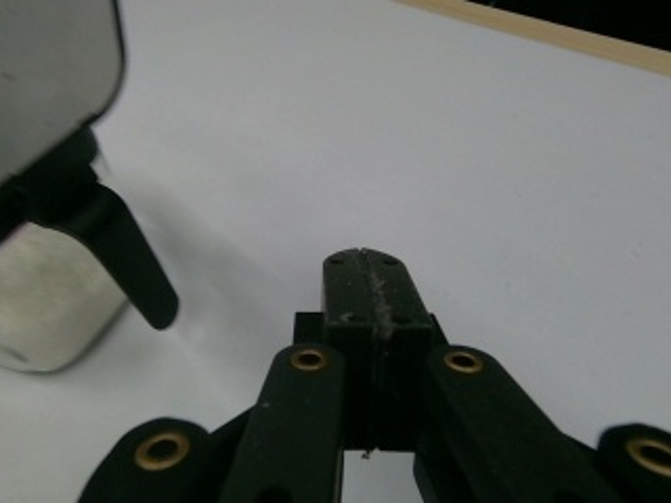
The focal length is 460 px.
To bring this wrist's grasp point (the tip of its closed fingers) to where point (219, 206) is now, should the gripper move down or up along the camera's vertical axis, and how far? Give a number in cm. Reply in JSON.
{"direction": "up", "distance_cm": 3.1}

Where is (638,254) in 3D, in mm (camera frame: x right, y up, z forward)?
(139, -1, 216)

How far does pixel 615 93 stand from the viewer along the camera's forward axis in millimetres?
309

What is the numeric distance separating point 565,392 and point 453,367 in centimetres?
12.6

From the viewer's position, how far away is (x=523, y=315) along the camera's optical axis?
19.5cm

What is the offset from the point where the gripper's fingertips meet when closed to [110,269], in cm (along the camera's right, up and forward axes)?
(-7.3, 0.1, 2.5)

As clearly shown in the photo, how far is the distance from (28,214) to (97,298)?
0.06 metres

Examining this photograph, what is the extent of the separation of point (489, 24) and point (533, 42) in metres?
0.06

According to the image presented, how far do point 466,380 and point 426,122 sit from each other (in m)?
0.25

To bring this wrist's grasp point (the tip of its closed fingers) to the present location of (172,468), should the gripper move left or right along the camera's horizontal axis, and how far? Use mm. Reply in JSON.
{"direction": "left", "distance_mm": 22}

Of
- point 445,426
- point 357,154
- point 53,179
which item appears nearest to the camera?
point 445,426

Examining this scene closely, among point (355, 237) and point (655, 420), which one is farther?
point (355, 237)

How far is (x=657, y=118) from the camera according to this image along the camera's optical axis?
0.947ft

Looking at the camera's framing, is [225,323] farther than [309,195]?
No

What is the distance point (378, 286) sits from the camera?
0.305 ft

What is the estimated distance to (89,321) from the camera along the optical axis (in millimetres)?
178

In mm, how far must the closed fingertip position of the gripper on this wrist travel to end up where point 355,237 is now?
114

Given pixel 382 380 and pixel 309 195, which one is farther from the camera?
pixel 309 195

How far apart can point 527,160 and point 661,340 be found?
0.12m

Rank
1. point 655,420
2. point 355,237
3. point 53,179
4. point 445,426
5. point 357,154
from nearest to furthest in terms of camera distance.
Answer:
point 445,426, point 53,179, point 655,420, point 355,237, point 357,154

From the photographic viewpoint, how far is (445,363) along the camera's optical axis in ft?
0.24

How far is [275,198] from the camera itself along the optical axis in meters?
0.24

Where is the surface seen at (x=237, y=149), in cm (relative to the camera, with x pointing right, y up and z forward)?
(-5.9, 6.2, 27.4)

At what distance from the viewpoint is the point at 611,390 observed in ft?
0.56

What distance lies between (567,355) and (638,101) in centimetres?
21.0

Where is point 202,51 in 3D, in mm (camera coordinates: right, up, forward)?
(-107, 161, 359)

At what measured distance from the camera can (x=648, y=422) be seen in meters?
0.17
